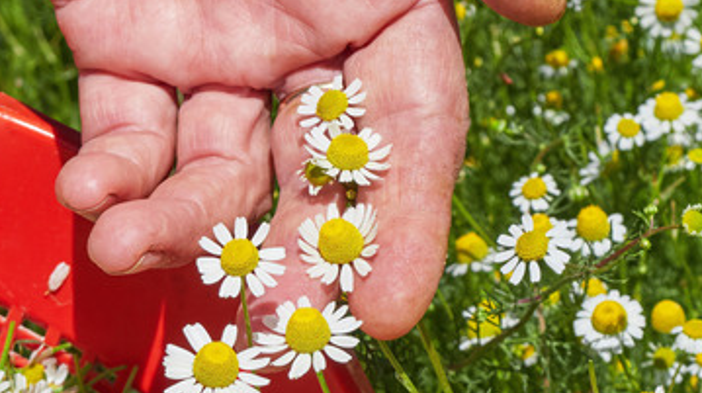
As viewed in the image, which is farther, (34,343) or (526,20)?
(34,343)

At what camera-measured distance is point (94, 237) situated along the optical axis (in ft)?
5.19

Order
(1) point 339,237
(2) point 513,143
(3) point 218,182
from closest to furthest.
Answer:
(1) point 339,237, (3) point 218,182, (2) point 513,143

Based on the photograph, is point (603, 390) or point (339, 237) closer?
point (339, 237)

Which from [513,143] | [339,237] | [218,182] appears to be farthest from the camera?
[513,143]

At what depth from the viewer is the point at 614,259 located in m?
1.50

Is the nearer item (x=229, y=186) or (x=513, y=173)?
(x=229, y=186)

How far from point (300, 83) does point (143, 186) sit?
263 millimetres

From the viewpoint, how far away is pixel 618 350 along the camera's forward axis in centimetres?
181

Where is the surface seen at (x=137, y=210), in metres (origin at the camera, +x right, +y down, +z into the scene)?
(-0.23, 0.02, 1.60)

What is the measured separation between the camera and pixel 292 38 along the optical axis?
6.21ft

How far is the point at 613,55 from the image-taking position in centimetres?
233

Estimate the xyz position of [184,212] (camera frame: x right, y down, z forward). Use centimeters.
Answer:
(-19, 2, 165)

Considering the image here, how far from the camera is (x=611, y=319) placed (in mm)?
1756

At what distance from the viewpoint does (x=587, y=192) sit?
6.78 ft

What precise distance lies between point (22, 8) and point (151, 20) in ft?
3.15

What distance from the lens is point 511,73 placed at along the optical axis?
236 centimetres

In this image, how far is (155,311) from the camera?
197cm

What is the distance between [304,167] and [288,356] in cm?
30

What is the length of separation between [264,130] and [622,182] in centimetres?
55

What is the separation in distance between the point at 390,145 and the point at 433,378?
378 millimetres

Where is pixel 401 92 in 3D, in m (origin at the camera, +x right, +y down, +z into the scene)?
(0.06, -0.12, 1.72)

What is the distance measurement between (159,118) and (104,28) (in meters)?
0.17
